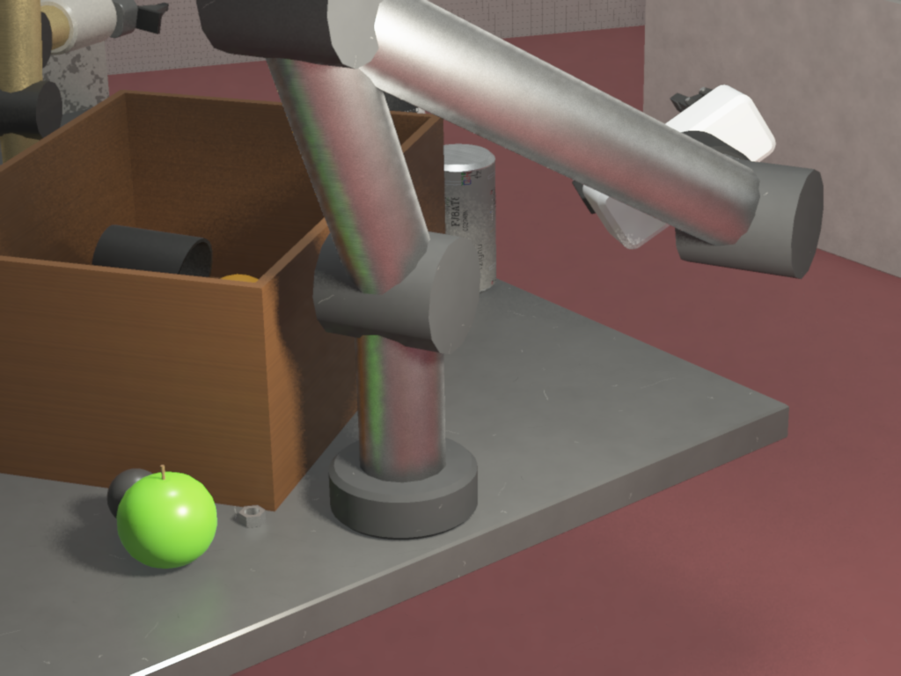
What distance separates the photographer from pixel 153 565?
1.33 meters

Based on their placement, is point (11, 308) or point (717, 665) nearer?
point (11, 308)

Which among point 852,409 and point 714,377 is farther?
point 852,409

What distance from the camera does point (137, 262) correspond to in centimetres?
157.3

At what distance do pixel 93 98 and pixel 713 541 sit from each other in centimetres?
101.3

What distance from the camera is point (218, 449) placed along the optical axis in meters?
1.41

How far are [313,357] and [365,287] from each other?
157 millimetres

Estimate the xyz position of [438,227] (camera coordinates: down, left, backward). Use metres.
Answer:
(-0.094, 0.010, -1.722)

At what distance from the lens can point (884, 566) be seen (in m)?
2.63

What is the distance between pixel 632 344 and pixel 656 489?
210 mm

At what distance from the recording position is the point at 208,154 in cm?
177.5

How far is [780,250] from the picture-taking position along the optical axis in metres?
1.42

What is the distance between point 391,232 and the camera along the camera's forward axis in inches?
50.49

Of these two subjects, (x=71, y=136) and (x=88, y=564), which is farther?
(x=71, y=136)

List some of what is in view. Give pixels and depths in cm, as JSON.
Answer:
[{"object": "nut", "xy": [252, 516], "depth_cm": 139.7}]

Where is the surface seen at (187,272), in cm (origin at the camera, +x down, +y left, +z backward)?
(-5.3, 21.2, -162.6)

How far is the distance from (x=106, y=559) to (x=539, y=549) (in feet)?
4.51

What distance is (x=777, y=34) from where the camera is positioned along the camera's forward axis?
11.843 feet
